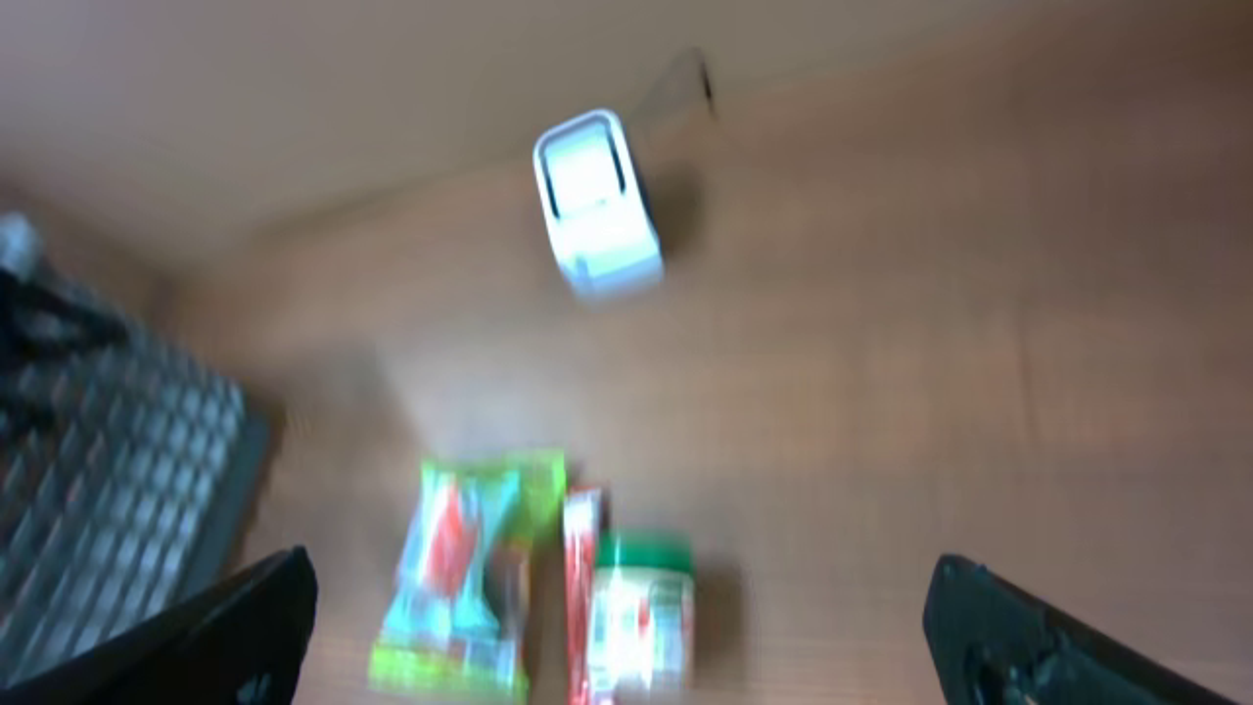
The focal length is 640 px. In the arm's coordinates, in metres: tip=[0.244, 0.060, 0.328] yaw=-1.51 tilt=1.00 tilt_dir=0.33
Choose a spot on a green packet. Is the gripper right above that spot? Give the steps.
Green packet: at (445, 653)
Where the gripper would land: (848, 682)
Error right in the image ≈ -0.278 m
Error up in the image ≈ 0.020 m
Image right, in the arm's axes = (cos(yaw), sin(yaw)) = (cos(-1.51), sin(-1.51)) = (0.061, -0.998)
Image up, in the arm's axes = (-sin(yaw), cos(yaw)) = (0.998, 0.061)
Move = error right * image right + error up * image up = -0.278 * (0.061, -0.998) + 0.020 * (0.998, 0.061) = (0.003, 0.279) m
New position = tip + move = (0.244, 0.060) + (0.003, 0.279) = (0.247, 0.339) m
Length of the move = sqrt(0.003^2 + 0.279^2) = 0.279 m
Lined up (within 0.02 m)? 0.279 >= 0.02, so no
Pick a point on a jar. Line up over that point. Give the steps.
Jar: at (641, 619)
Where the gripper would land: (848, 682)
Error right in the image ≈ -0.106 m
Error up in the image ≈ 0.032 m
Image right, in the arm's axes = (cos(yaw), sin(yaw)) = (cos(-1.51), sin(-1.51)) = (0.061, -0.998)
Image up, in the arm's axes = (-sin(yaw), cos(yaw)) = (0.998, 0.061)
Move = error right * image right + error up * image up = -0.106 * (0.061, -0.998) + 0.032 * (0.998, 0.061) = (0.025, 0.108) m
New position = tip + move = (0.244, 0.060) + (0.025, 0.108) = (0.269, 0.168) m
Length of the move = sqrt(0.025^2 + 0.108^2) = 0.111 m
Lined up to begin with (within 0.02 m)? 0.111 >= 0.02, so no
